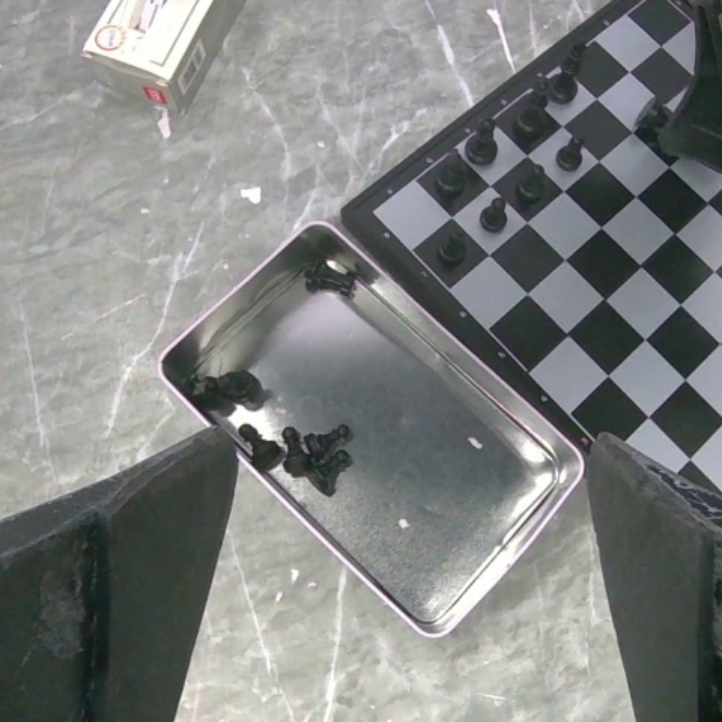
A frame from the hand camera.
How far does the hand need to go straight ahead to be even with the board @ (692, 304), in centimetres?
18.7 centimetres.
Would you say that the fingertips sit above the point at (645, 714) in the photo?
Yes.
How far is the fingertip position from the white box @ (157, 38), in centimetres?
34.3 centimetres.
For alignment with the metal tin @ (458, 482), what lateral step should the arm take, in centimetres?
Right by 1.7 centimetres.
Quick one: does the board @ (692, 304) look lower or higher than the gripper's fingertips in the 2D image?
Higher.
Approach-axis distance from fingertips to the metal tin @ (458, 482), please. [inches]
3.7 inches.
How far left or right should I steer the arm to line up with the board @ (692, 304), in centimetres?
Right by 15.4 centimetres.
